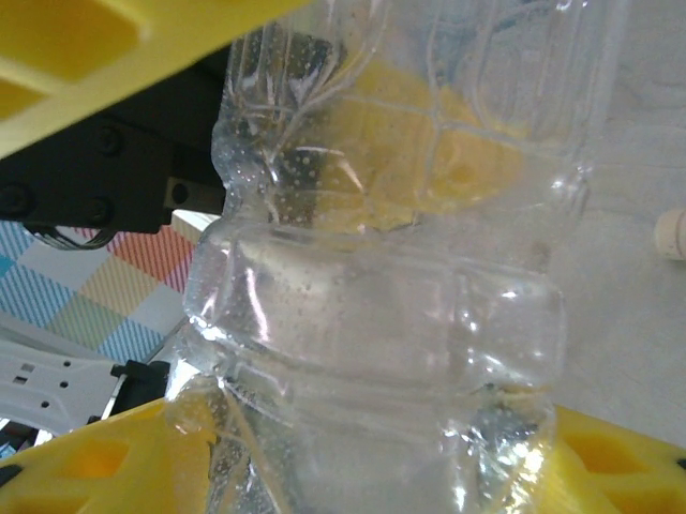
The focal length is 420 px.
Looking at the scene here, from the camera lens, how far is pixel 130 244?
2.053 feet

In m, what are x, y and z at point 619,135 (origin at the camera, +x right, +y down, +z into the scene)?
(0.238, -0.104, 0.353)

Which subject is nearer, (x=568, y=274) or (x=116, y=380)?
(x=568, y=274)

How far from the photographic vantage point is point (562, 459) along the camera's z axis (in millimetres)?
63

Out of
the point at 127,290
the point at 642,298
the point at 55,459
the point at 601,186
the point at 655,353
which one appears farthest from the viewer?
the point at 127,290

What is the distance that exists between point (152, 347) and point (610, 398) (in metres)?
0.686

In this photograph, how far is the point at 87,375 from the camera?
36.0cm

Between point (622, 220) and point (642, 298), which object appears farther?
point (622, 220)

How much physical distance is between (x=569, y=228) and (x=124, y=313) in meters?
0.644

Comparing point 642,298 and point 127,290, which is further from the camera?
point 127,290

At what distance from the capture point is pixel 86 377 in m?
0.359

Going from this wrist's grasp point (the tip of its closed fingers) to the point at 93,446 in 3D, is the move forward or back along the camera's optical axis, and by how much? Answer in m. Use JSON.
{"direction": "back", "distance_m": 0.023}

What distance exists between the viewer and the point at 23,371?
33.8cm

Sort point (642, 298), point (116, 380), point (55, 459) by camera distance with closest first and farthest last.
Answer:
point (55, 459)
point (642, 298)
point (116, 380)

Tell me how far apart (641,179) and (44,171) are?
1.231ft

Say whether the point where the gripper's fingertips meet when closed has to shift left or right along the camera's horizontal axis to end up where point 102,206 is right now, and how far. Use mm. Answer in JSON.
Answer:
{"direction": "left", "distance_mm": 56}

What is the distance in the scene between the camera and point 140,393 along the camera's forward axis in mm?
374

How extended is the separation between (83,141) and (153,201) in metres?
0.024

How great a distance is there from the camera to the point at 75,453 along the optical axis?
69mm

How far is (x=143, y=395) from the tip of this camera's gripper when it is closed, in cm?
34.2

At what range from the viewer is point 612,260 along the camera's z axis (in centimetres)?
29.8

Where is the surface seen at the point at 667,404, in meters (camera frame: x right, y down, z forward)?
(0.184, 0.082, 0.234)

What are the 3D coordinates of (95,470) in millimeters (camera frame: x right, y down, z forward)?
(-41, 36, 71)

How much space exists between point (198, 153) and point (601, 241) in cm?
30.4

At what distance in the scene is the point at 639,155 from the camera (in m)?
0.330

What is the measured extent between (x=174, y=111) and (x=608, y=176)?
1.146 feet

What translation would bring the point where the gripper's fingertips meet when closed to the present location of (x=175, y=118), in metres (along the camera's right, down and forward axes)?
(-0.044, -0.072, 0.016)
